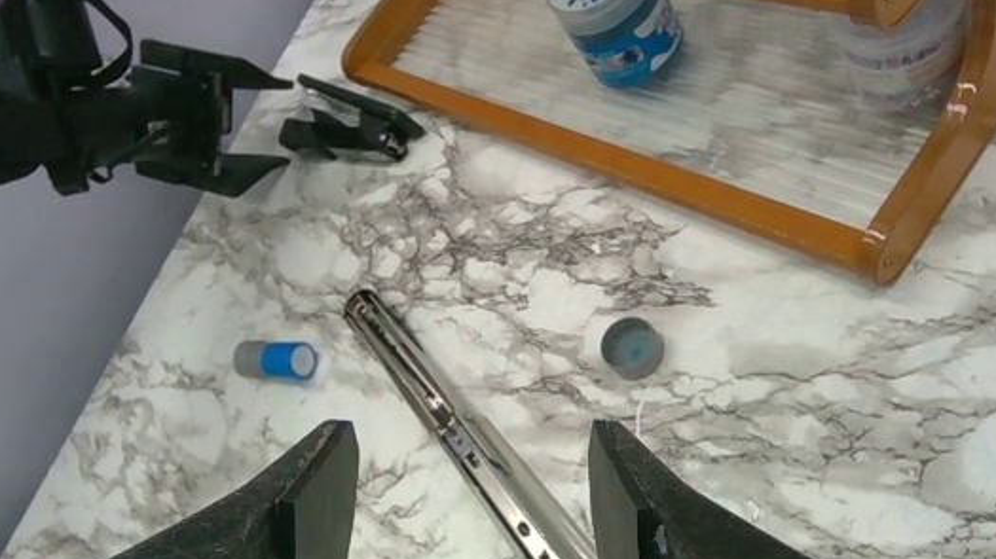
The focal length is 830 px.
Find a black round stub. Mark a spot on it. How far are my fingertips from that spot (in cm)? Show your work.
Where the fingertips would meet: pixel (476, 437), depth: about 14.9 cm
Black round stub: pixel (632, 342), depth: about 46.6 cm
Ahead = object depth - fingertip depth = 46.6 - 14.9 = 31.7 cm
Right of the fingertips: about 7.7 cm
Down from the fingertips: about -1.4 cm
Distance = sqrt(ahead^2 + right^2 + down^2) = sqrt(31.7^2 + 7.7^2 + (-1.4)^2) = 32.7 cm
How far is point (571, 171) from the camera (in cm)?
55.5
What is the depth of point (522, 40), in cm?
63.0
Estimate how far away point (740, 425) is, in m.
0.418
